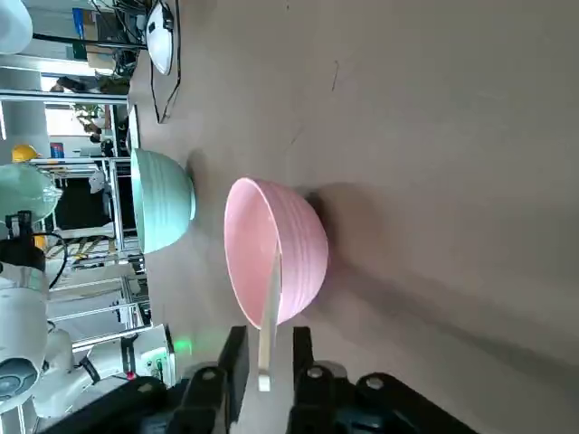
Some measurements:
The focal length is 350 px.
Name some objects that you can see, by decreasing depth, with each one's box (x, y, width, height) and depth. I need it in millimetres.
1. mint green bowl: [131, 148, 64, 105], 590 mm
2. pink bowl: [224, 178, 104, 151], 318 mm
3. white spatula: [258, 245, 23, 147], 158 mm

